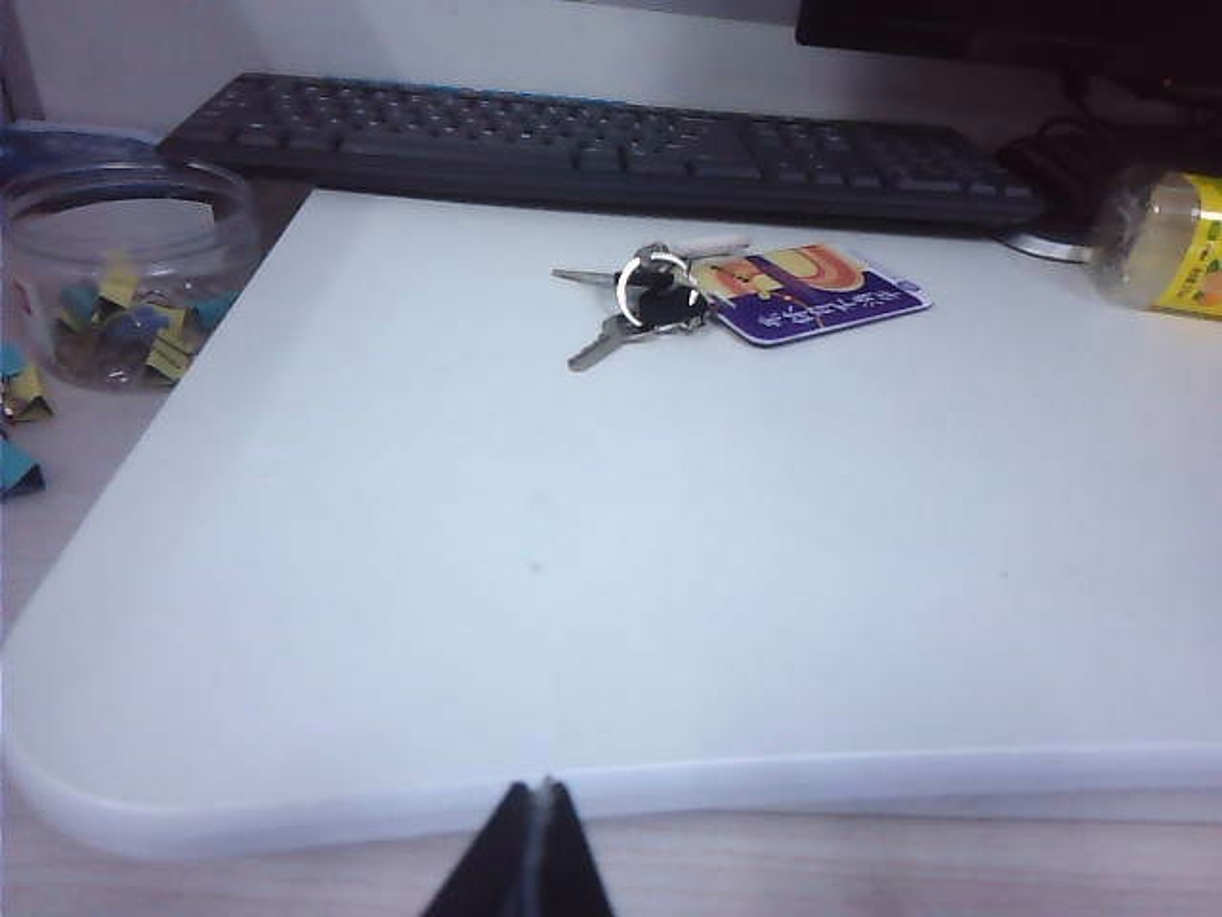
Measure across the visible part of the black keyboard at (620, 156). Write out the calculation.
True size ≈ 43.2 cm
Edges: (186, 122), (1031, 189)
Apparent size = √((1031 - 186)² + (189 - 122)²) = 848 px
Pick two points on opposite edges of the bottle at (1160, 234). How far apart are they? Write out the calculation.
True size ≈ 6.3 cm
Edges: (1153, 309), (1167, 172)
Apparent size = √((1167 - 1153)² + (309 - 172)²) = 138 px
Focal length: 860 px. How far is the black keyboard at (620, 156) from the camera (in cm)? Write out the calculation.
Depth = focal length · true size / apparent size = 860 · 43.2 / 848 = 43.8 cm
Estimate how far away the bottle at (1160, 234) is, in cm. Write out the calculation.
Depth = focal length · true size / apparent size = 860 · 6.3 / 138 = 39.3 cm
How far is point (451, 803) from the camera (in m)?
0.184
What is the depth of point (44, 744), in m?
0.181
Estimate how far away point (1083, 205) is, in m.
0.460
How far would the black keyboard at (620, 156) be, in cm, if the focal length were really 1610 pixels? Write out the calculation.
Depth = focal length · true size / apparent size = 1610 · 43.2 / 848 = 82.0 cm
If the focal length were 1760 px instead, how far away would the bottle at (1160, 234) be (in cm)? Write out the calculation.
Depth = focal length · true size / apparent size = 1760 · 6.3 / 138 = 80.3 cm
